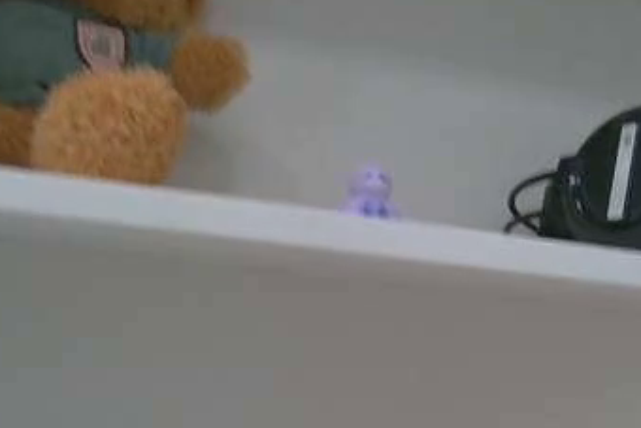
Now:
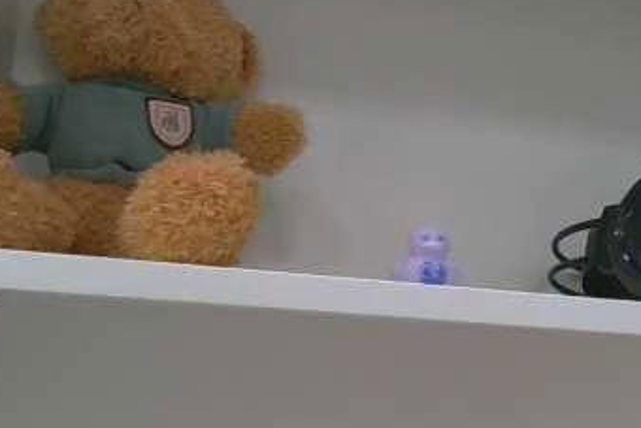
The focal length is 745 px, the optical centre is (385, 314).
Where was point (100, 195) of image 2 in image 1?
[20, 119]
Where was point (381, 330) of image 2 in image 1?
[328, 286]
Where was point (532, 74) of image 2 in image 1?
[496, 25]
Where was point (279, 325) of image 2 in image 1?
[220, 276]
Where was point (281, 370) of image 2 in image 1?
[220, 324]
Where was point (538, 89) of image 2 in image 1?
[501, 41]
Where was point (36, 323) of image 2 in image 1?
out of view
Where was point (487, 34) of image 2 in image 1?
out of view
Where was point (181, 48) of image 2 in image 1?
out of view
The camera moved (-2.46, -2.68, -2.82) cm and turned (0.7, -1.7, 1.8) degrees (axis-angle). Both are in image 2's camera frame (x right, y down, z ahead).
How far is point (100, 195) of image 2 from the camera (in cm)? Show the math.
Match in image 1: (20, 119)
Lens distortion: small
Corrected for the turn = (20, 119) rotated by (-0.7, 1.7, -1.8) degrees = (42, 142)
Shift in x = 42 - 100 = -58 px
Pixels from centre = 42 - 385 = -343 px
Depth = (focal length * move right - pixels from centre * move ahead) / shift = (745 * (-2.46) - (-343) * (-2.82)) / (-58) = (-1832.7 - 967.26) / (-58) = -2799.96 / (-58) = 48.3 cm
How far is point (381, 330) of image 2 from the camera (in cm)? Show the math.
Match in image 1: (328, 286)
Lens distortion: small
Corrected for the turn = (328, 286) rotated by (-0.7, 1.7, -1.8) degrees = (349, 297)
Shift in y = 297 - 330 = -33 px
Pixels from centre = 297 - 314 = -17 px
Depth = (focal length * move down - pixels from centre * move ahead) / shift = (745 * (-2.68) - (-17) * (-2.82)) / (-33) = (-1996.6 - 47.94) / (-33) = -2044.54 / (-33) = 62.0 cm
